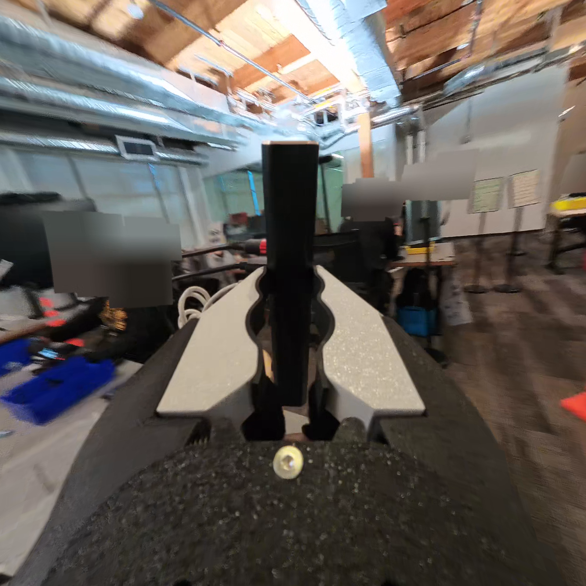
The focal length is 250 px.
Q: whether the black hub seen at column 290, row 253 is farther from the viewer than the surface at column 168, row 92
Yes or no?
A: no
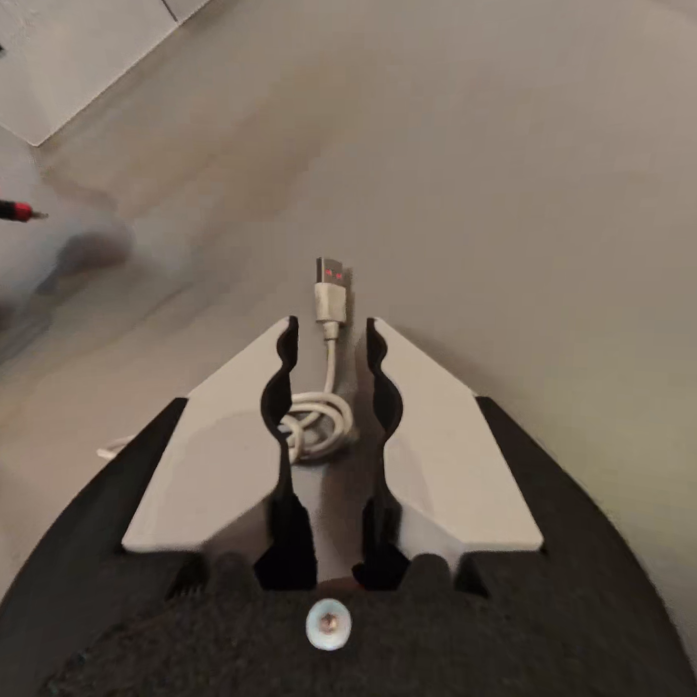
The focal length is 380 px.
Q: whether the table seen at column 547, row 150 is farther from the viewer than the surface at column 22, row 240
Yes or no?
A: no
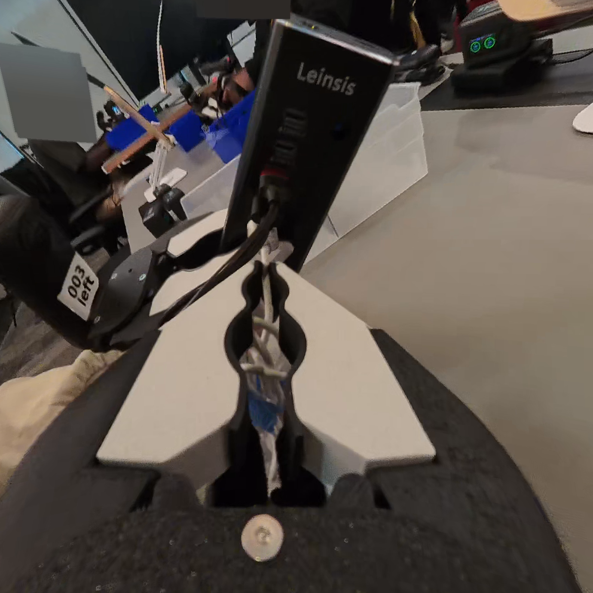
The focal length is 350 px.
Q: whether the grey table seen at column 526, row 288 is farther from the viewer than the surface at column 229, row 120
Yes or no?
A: no
